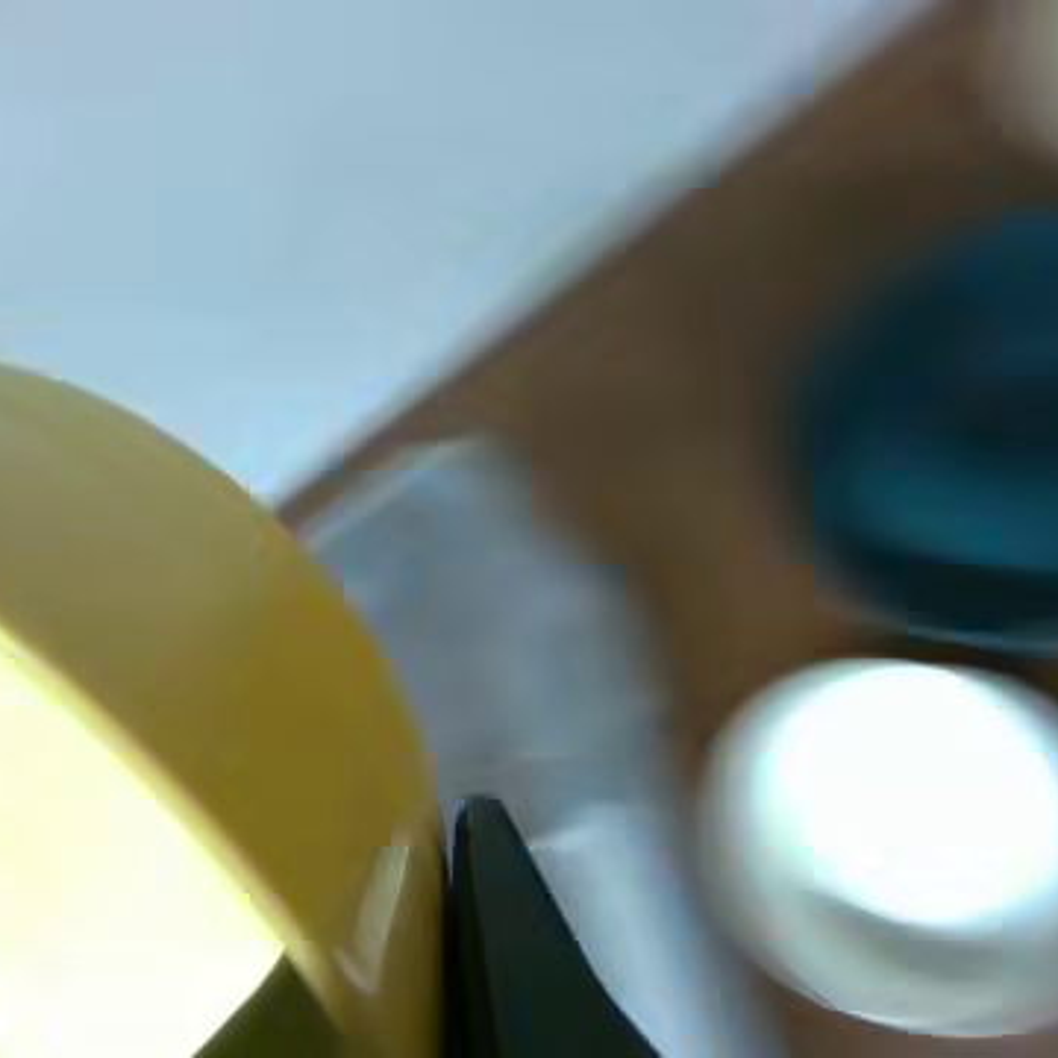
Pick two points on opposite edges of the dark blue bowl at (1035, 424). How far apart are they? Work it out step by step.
Real size ≈ 16.1 cm
Edges: (1022, 651), (1055, 214)
Size in pixels = √((1055 − 1022)² + (651 − 214)²) = 438 px
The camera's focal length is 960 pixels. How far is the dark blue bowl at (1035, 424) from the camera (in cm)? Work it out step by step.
Depth = focal length × real size / size in pixels = 960 × 16.1 / 438 = 35.3 cm
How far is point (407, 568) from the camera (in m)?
0.455
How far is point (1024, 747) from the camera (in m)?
0.344
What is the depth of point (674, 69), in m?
0.485
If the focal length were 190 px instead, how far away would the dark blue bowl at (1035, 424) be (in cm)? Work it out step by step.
Depth = focal length × real size / size in pixels = 190 × 16.1 / 438 = 7.0 cm
